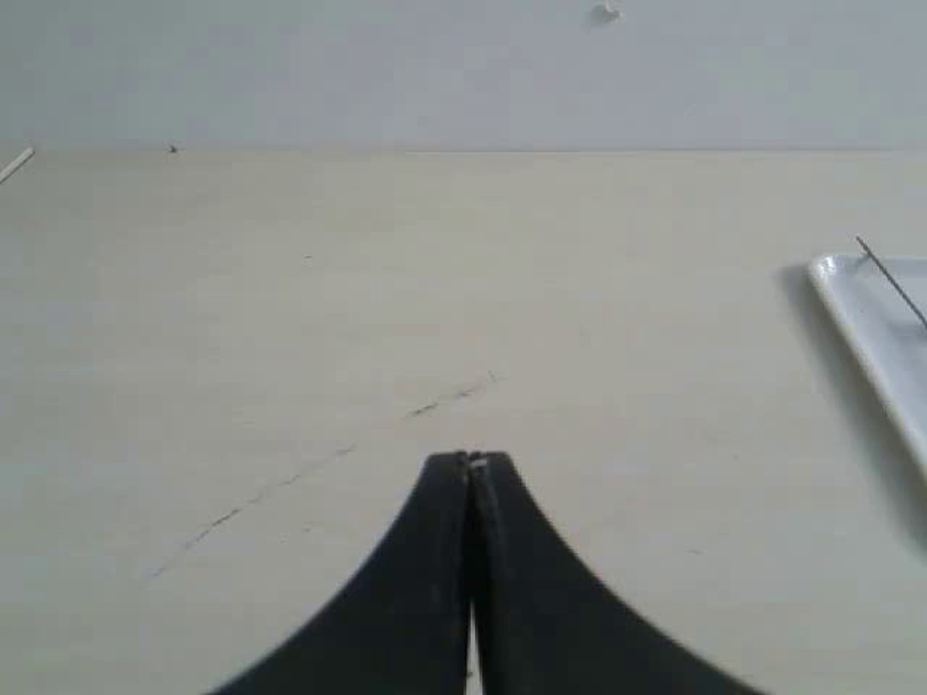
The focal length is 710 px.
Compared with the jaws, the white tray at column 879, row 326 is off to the right.
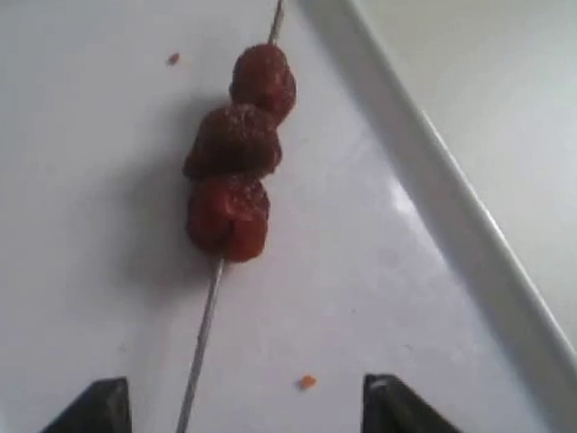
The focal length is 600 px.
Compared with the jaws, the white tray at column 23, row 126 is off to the left.
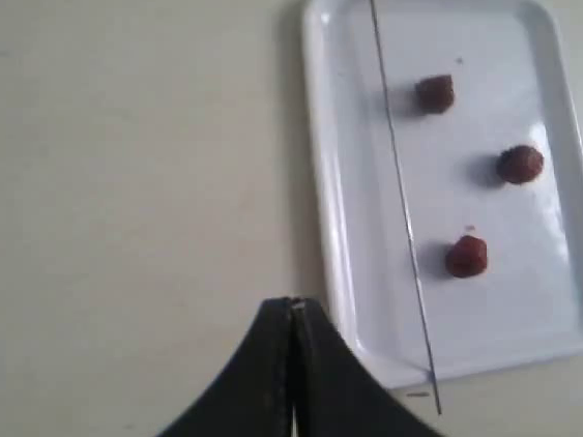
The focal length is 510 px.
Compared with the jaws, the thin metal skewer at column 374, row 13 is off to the right.
